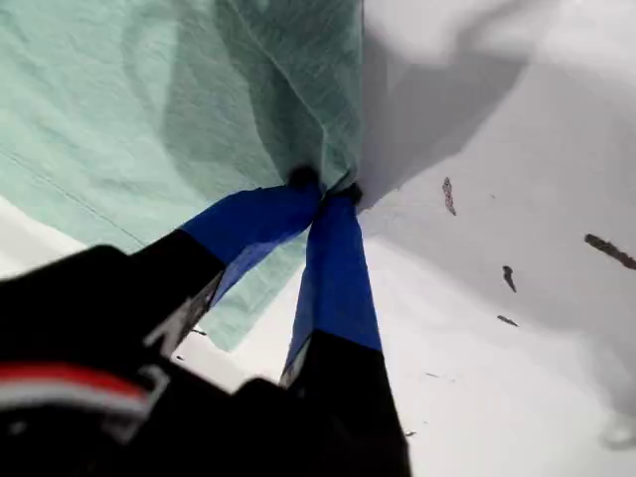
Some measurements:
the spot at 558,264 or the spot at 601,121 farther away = the spot at 558,264
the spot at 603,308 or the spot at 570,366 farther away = the spot at 570,366
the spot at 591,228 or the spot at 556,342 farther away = the spot at 556,342
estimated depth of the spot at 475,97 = 11.2 centimeters
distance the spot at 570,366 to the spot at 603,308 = 3.0 centimeters
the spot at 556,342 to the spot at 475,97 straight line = 8.5 centimeters
